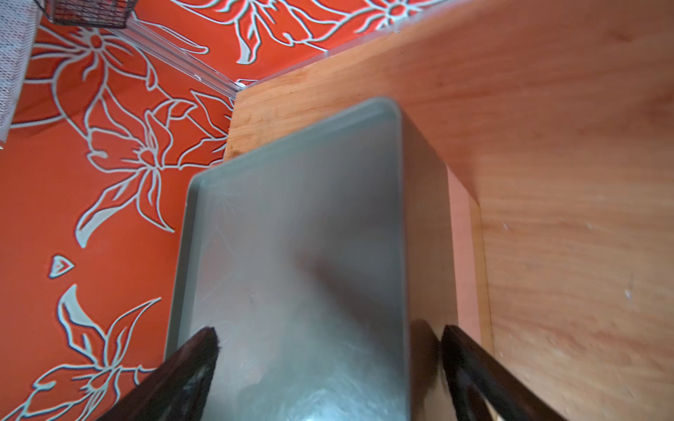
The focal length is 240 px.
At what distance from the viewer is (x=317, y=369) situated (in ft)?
0.364

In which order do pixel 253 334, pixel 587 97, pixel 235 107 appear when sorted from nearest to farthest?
pixel 253 334 < pixel 587 97 < pixel 235 107

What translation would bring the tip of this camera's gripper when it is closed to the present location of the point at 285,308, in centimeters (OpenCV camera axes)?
(-2.5, 0.2, 3.5)

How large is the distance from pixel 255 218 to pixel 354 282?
8.4 centimetres

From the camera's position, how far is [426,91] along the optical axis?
0.319 metres

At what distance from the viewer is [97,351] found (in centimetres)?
51.6

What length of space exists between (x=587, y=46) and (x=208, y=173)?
0.368m

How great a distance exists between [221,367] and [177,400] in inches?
3.71

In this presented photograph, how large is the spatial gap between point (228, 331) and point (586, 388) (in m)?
0.284

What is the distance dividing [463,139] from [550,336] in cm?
19.7

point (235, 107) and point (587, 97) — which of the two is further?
point (235, 107)

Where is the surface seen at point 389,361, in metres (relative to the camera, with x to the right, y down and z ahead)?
(0.023, 0.057, 0.092)

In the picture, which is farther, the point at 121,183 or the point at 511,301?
the point at 121,183

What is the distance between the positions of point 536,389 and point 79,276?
0.748 m

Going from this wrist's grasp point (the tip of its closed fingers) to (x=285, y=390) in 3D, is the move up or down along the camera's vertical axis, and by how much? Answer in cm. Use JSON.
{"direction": "down", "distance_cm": 3.7}

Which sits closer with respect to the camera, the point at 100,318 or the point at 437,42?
the point at 437,42

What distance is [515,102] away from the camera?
9.91 inches

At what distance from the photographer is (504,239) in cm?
23.8

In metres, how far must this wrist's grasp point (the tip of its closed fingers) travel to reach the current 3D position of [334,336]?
0.015

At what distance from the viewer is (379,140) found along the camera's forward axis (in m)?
0.113

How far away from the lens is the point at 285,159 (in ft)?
0.494

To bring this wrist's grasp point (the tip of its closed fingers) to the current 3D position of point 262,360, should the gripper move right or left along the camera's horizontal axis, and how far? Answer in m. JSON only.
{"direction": "left", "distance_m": 0.039}

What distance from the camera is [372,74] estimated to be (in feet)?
1.261

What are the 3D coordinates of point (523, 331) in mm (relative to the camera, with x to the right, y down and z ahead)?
(180, 109, 219)

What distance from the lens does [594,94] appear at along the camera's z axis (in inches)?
8.41

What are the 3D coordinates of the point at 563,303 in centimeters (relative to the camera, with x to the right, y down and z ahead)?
(20.4, 7.9, 20.6)

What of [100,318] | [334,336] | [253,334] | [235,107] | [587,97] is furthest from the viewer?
[235,107]
